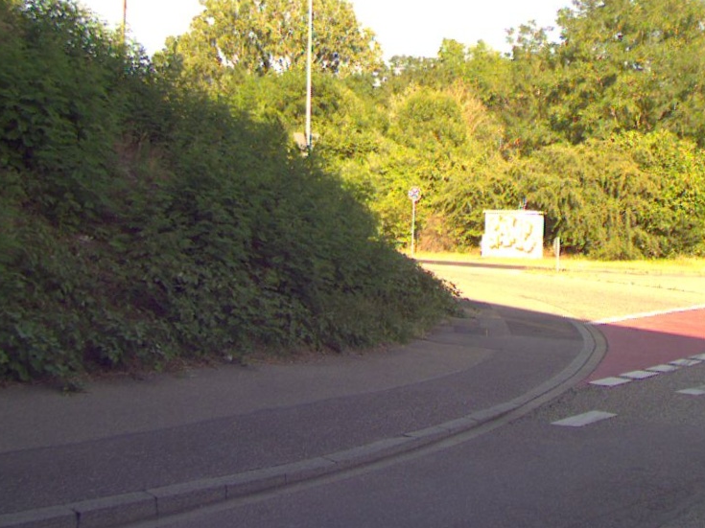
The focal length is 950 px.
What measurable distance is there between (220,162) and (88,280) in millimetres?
2727

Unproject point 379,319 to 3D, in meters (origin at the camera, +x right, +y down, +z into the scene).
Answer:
(0.33, 0.67, 12.04)

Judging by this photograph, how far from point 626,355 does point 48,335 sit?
7.16m

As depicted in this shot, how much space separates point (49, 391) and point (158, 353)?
4.43 ft

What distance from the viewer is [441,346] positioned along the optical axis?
38.5ft

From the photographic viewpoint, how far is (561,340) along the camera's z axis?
12.9 m

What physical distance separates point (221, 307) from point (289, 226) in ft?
5.91

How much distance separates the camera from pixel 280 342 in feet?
32.9

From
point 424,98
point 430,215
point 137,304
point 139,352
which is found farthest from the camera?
point 424,98

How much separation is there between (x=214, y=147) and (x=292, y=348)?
9.21ft

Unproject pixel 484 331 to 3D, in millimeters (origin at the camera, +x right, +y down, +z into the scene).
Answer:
(1849, 896, 13503)

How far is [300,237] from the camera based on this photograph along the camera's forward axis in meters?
12.2

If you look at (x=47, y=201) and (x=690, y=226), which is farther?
(x=690, y=226)

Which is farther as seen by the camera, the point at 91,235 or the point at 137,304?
the point at 91,235

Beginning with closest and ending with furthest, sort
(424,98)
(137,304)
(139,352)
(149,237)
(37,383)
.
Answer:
(37,383)
(139,352)
(137,304)
(149,237)
(424,98)

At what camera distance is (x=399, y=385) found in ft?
28.2

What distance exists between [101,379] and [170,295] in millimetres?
1796

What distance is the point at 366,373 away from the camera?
9096 millimetres

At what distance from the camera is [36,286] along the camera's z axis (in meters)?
8.41

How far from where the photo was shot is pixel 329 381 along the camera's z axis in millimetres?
8405

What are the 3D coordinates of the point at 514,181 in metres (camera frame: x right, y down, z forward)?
(7.34, -3.62, 43.59)

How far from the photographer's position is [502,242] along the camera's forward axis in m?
43.1

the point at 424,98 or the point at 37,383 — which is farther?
the point at 424,98
